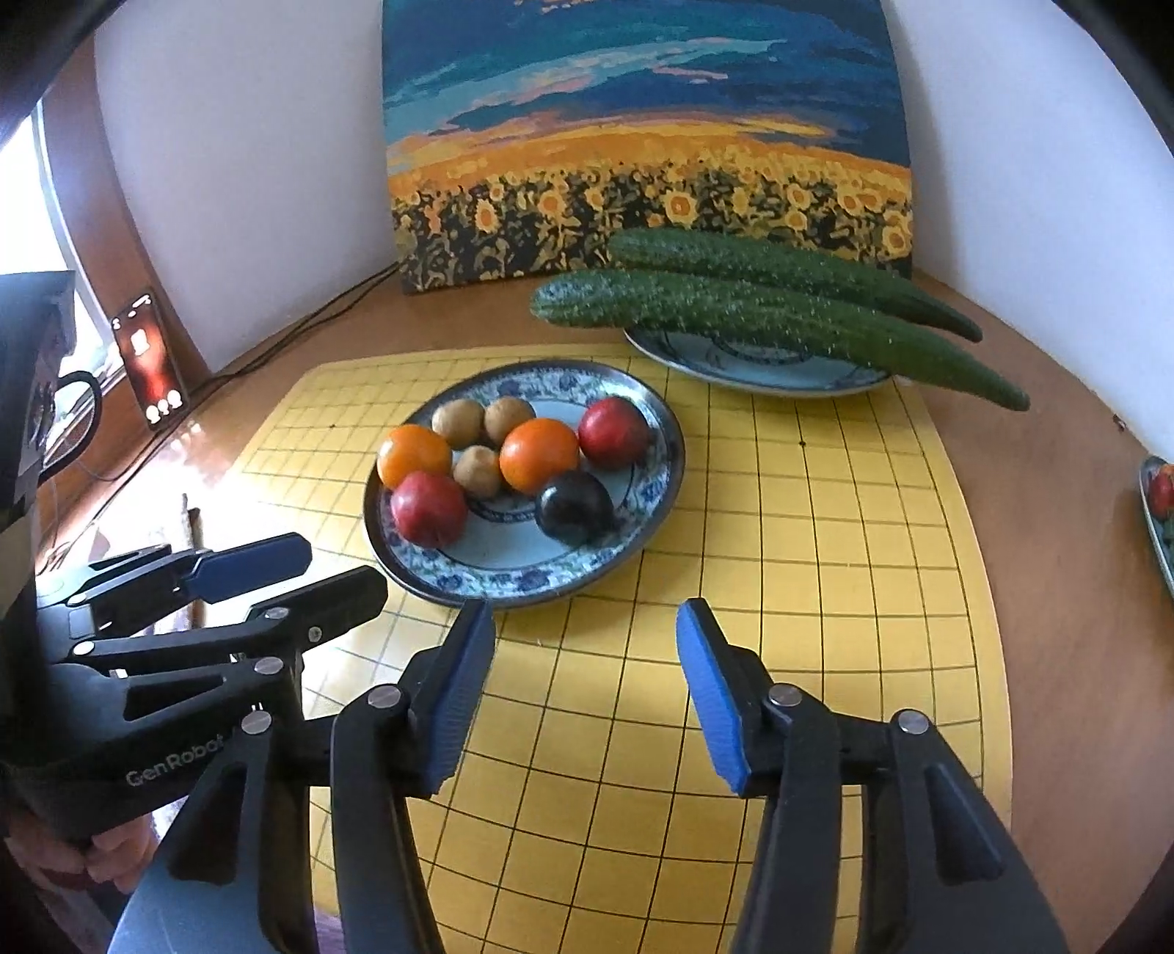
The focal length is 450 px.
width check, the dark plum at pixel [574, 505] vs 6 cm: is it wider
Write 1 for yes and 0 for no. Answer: 0
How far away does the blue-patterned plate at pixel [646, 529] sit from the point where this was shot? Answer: 16.7 cm, roughly.
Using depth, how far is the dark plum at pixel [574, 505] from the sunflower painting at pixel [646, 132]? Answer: Estimated: 33.5 cm.
